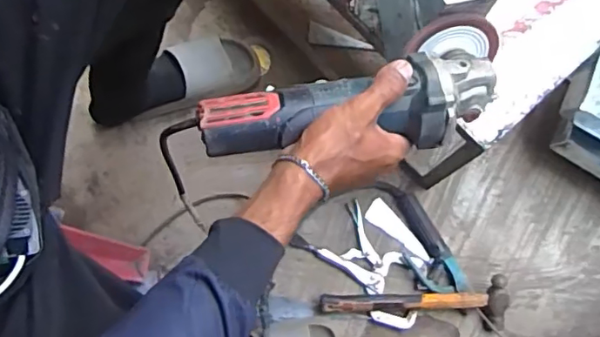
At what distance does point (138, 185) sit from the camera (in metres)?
1.034

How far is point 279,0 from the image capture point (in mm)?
1101

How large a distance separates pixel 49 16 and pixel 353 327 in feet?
2.324

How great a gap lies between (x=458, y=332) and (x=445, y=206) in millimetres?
222

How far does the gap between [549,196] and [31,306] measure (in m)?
0.886

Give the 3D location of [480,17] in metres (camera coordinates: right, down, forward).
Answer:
(0.163, -0.137, 0.501)

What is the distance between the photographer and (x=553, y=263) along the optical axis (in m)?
1.009

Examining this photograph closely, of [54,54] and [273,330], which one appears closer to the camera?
[54,54]

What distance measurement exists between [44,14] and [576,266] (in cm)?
94.8

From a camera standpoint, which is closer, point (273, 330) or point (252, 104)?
point (252, 104)

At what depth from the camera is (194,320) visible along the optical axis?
15.19 inches

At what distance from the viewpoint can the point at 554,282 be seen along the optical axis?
1.003m

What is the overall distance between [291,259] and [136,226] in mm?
291

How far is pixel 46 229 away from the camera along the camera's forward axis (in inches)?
20.08

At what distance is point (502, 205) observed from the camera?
1025 millimetres

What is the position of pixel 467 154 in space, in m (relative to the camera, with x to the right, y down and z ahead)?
(0.240, -0.020, 0.795)

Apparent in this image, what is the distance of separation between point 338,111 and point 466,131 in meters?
0.348

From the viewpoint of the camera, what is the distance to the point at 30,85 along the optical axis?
532mm

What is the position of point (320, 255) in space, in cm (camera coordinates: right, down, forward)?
(3.6, 15.6, 99.6)

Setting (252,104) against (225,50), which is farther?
(225,50)

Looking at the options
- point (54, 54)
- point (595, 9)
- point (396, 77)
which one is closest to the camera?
point (396, 77)

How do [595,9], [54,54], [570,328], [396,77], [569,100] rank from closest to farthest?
[396,77] < [54,54] < [595,9] < [569,100] < [570,328]

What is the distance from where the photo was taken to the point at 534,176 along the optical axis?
103.0cm
